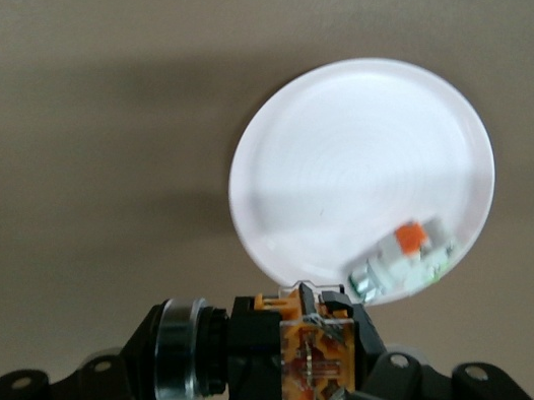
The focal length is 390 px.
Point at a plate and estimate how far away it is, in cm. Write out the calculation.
Pixel: (354, 163)
Opposite edges: (230, 200), (489, 142)
Apparent size = √((489 − 230)² + (200 − 142)²) = 265 px
Actual size ≈ 18.2 cm
Distance = focal length × actual size ÷ apparent size = 390 × 18.2 ÷ 265 = 26.8 cm
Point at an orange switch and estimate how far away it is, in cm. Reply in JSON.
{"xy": [261, 351], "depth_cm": 11.8}
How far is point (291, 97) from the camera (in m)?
0.26
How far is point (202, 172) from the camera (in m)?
0.29
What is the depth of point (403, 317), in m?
0.33
